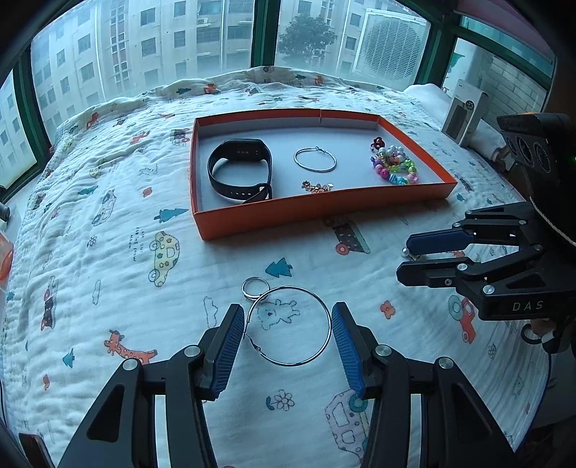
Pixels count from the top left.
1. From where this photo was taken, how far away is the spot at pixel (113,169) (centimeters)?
21.2 centimeters
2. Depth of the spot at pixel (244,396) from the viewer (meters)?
0.104 meters
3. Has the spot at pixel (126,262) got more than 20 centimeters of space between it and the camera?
No
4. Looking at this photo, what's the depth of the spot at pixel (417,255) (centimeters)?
17.3 centimeters
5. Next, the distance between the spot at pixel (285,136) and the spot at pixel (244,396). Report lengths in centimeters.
28.7 centimeters
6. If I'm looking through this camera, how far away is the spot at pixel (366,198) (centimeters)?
18.2 centimeters
